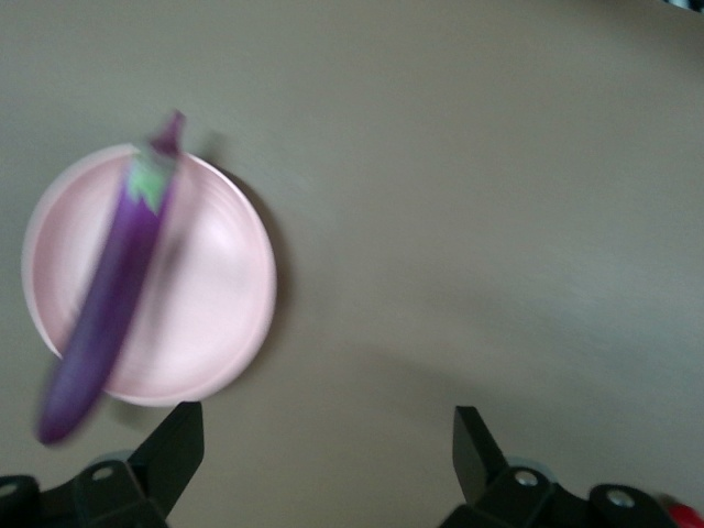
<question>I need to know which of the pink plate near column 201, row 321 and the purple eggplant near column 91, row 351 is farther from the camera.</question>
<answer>the pink plate</answer>
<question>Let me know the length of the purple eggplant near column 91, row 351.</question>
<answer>24.5 cm</answer>
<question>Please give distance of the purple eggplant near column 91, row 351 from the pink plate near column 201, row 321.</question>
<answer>7.9 cm</answer>
